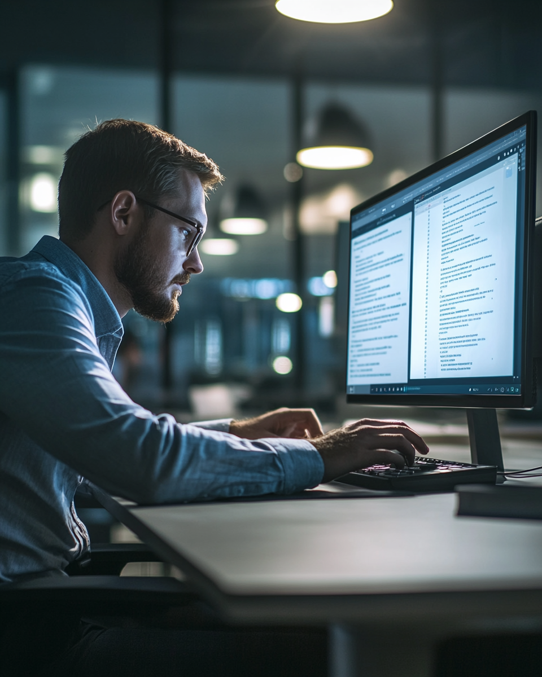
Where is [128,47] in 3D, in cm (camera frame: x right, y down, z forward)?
(-102, -210, 511)

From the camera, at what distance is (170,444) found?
2.64 ft

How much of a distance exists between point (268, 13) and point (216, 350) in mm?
2511

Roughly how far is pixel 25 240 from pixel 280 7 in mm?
3533

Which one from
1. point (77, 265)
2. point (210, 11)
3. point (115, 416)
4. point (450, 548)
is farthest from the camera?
point (210, 11)

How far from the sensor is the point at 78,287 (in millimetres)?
1044

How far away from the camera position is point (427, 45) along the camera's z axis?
548 centimetres

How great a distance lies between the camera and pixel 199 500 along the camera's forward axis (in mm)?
870

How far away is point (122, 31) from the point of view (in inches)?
197

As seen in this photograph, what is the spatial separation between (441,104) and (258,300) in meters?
2.19

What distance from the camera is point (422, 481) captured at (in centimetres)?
98

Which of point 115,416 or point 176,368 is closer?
point 115,416

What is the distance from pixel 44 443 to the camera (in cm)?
82

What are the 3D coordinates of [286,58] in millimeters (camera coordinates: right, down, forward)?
(119, -2143, 5445)

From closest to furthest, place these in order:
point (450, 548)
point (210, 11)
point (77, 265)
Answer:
point (450, 548)
point (77, 265)
point (210, 11)

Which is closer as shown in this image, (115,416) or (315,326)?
(115,416)

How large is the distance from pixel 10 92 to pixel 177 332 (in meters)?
2.09

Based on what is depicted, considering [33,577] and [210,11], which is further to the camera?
[210,11]

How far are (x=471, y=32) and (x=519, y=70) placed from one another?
47 centimetres

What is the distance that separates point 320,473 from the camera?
91 cm

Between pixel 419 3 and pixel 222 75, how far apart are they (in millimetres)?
1519

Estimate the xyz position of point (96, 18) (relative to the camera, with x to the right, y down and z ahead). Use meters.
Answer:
(-1.21, -2.22, 4.92)

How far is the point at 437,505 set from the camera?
87 cm
